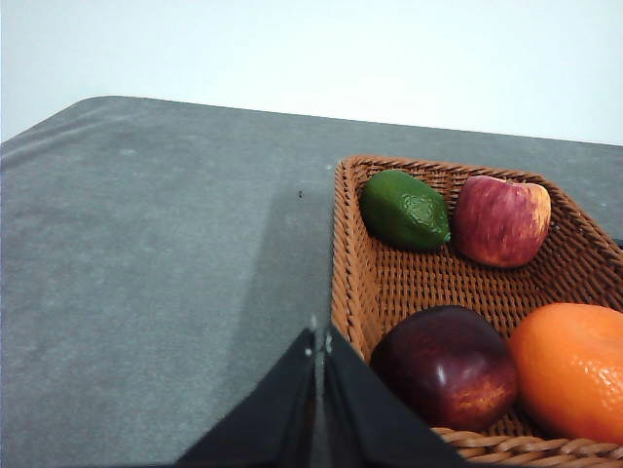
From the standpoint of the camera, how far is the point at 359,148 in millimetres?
614

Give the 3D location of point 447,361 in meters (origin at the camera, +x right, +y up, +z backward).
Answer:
(0.055, -0.057, -0.197)

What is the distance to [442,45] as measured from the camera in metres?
0.659

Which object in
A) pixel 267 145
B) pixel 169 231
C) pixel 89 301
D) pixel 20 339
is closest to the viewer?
pixel 20 339

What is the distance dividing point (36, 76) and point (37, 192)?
0.384 m

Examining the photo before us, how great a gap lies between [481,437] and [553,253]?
23.0 cm

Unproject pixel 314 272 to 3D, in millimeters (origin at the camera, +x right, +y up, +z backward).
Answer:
(-7, -32, -357)

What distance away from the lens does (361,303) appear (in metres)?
0.246

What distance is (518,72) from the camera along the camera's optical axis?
26.69 inches

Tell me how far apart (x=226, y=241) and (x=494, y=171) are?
0.250m

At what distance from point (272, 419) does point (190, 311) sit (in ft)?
0.790

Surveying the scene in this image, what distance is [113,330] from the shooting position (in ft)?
0.930

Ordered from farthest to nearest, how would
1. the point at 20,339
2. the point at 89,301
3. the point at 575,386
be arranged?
the point at 89,301, the point at 20,339, the point at 575,386

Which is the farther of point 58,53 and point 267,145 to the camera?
point 58,53

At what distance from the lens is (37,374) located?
0.249 metres

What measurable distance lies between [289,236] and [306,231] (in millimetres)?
18

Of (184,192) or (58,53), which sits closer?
(184,192)

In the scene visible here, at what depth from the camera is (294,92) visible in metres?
0.699

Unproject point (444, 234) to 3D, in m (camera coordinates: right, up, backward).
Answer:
(0.095, -0.001, -0.350)

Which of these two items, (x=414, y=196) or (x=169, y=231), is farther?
(x=169, y=231)

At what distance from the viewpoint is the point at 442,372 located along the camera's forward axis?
195 mm

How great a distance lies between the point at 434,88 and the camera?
693 mm

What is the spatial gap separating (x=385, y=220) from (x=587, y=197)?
1.066 ft
